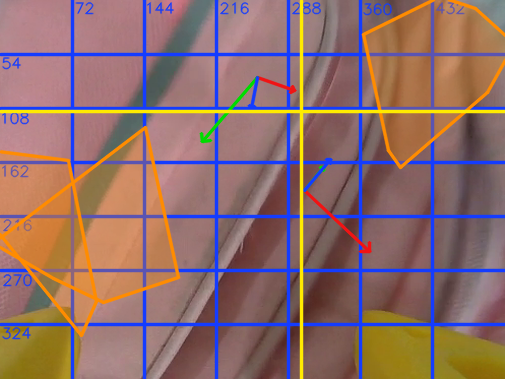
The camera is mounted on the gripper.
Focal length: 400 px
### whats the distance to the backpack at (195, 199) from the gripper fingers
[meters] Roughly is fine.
0.06 m

